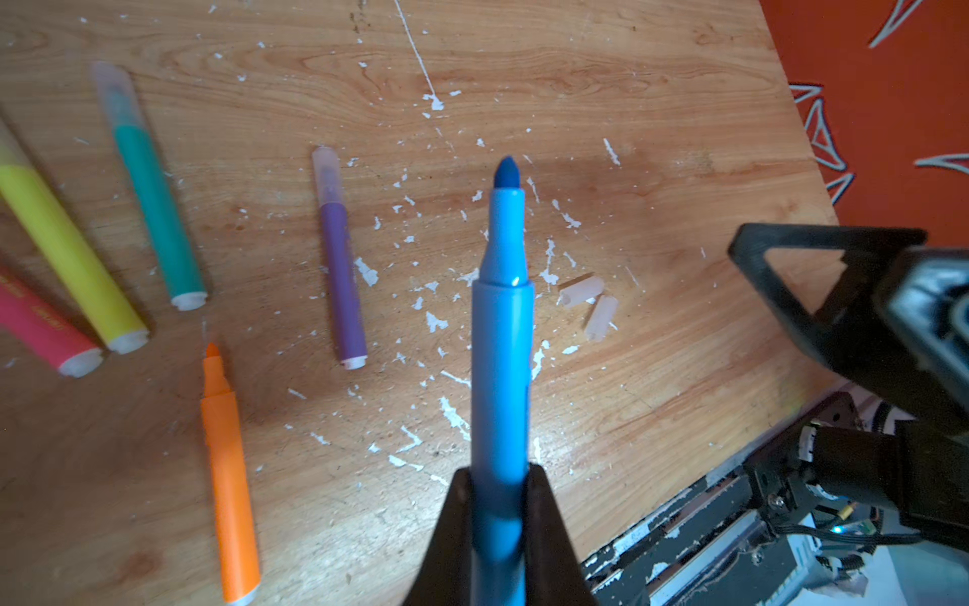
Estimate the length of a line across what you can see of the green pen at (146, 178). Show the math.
True size ≈ 13.8 cm
Opposite edges: (105, 62), (193, 309)
Size in pixels = sqrt((193 - 105)^2 + (309 - 62)^2) = 262 px
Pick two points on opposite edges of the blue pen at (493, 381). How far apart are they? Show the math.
True size ≈ 1.4 cm
Opposite edges: (472, 381), (529, 382)
Size in pixels = sqrt((529 - 472)^2 + (382 - 381)^2) = 57 px
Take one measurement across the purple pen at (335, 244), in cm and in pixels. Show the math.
True size ≈ 13.6 cm
Opposite edges: (321, 146), (354, 368)
Size in pixels = sqrt((354 - 321)^2 + (368 - 146)^2) = 224 px
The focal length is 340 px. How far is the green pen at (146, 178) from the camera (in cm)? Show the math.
Distance from the camera = focal length * true size / size in pixels = 340 * 13.8 / 262 = 17.9 cm
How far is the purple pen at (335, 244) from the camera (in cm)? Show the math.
Distance from the camera = focal length * true size / size in pixels = 340 * 13.6 / 224 = 20.6 cm
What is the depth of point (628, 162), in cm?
34.2
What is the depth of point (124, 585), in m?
0.164
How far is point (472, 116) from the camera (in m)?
0.283
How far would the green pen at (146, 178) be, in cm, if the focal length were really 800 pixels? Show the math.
Distance from the camera = focal length * true size / size in pixels = 800 * 13.8 / 262 = 42.1 cm
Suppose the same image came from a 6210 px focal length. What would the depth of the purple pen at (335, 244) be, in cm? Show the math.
Distance from the camera = focal length * true size / size in pixels = 6210 * 13.6 / 224 = 377.0 cm
